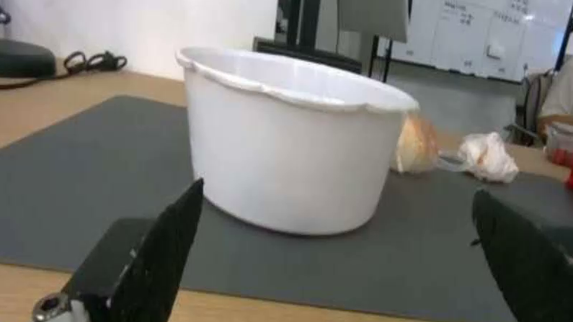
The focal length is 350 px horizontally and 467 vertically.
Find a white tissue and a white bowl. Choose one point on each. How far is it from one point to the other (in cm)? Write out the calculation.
White tissue: pixel (489, 161), depth ≈ 51.2 cm
White bowl: pixel (294, 137), depth ≈ 24.6 cm
Gap across the image ≈ 27.4 cm
Depth gap = 51.2 - 24.6 = 26.6 cm
Distance = √(gap across the image² + depth gap²) = √(27.4² + 26.6²) = 38.2 cm
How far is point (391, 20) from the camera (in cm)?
175.8
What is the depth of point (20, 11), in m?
0.672
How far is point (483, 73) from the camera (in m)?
2.933
